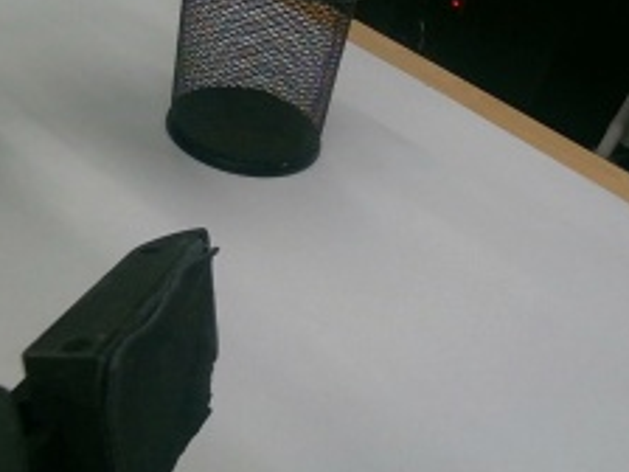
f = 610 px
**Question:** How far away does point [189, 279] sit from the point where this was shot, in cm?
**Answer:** 8.5cm

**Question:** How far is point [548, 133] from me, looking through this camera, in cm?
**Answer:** 49.1cm

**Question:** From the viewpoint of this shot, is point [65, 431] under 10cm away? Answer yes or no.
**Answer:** yes

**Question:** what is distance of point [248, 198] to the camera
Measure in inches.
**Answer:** 11.7in

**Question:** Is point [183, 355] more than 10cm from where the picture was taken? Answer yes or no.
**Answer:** no

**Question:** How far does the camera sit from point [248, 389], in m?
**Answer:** 0.214m

